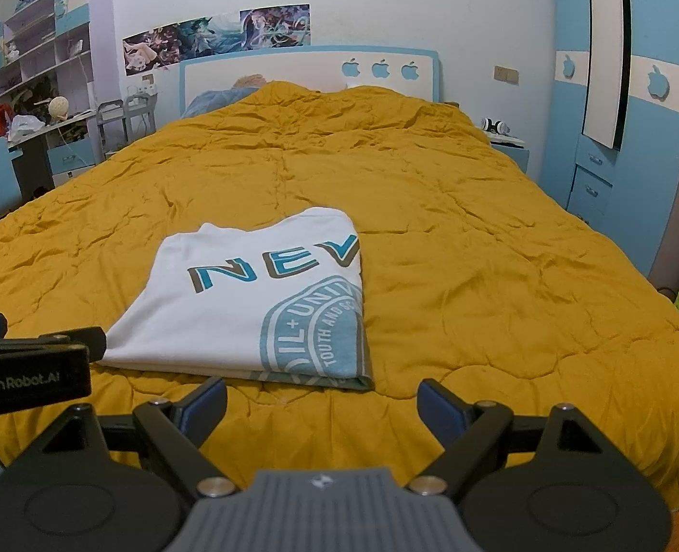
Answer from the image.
Operator: What's the camera depth reading for the spot at pixel (111, 44)? Tell me briefly.
Robot: The spot at pixel (111, 44) sits 1.68 metres from the camera.
Operator: What's the camera depth reading for the spot at pixel (462, 314)? Tell me briefly.
Robot: The spot at pixel (462, 314) sits 0.35 metres from the camera.
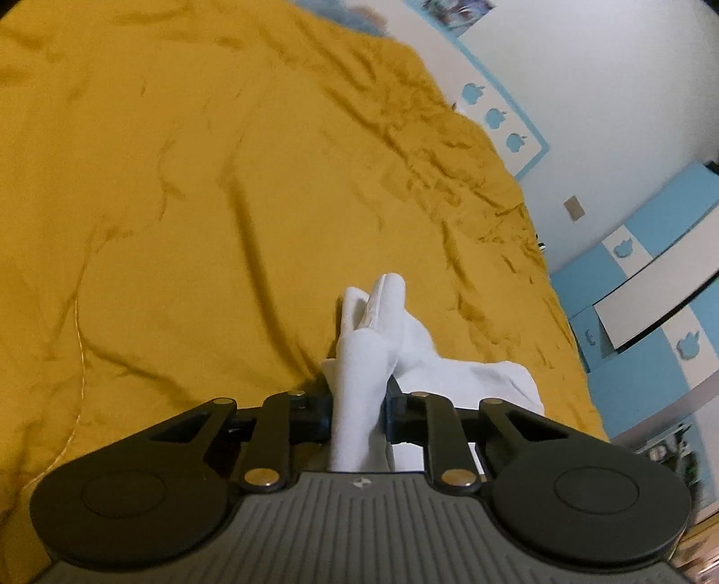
Operator: What's the camera depth reading for the spot at pixel (135, 272)? Tell me briefly.
Robot: The spot at pixel (135, 272) sits 0.14 metres from the camera.
Operator: What's the camera depth reading for the spot at pixel (129, 400)? Tell me briefly.
Robot: The spot at pixel (129, 400) sits 0.11 metres from the camera.
